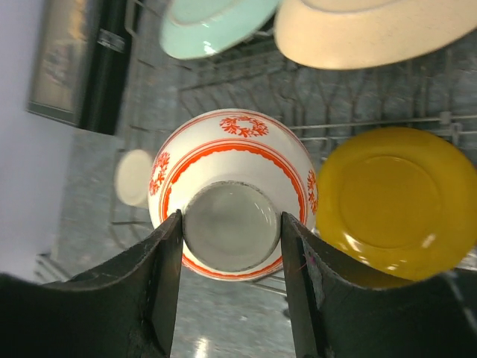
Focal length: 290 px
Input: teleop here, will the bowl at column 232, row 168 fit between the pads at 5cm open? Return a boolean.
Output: False
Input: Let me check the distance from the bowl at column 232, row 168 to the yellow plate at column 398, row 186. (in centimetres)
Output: Approx. 19.3cm.
